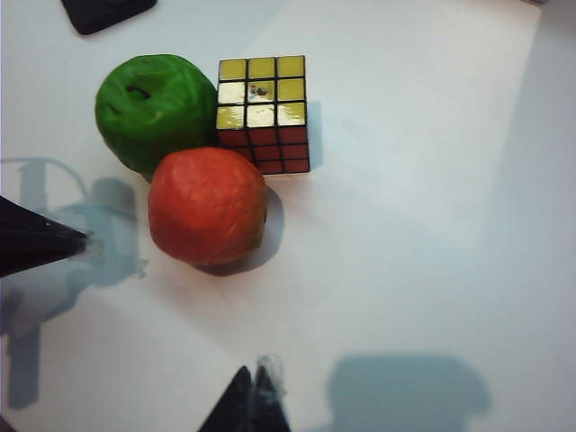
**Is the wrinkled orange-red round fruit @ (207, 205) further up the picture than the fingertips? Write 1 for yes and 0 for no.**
1

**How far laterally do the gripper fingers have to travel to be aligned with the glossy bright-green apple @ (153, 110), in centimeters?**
left 7.8 cm

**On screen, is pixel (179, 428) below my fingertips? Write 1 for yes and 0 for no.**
1

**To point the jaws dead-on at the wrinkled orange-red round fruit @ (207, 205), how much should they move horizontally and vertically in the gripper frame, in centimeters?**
left 3.9 cm, down 2.6 cm

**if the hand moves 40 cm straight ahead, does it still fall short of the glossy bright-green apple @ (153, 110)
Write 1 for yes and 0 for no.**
0

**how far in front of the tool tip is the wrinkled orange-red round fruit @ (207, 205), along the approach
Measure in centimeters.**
approximately 12.2 cm

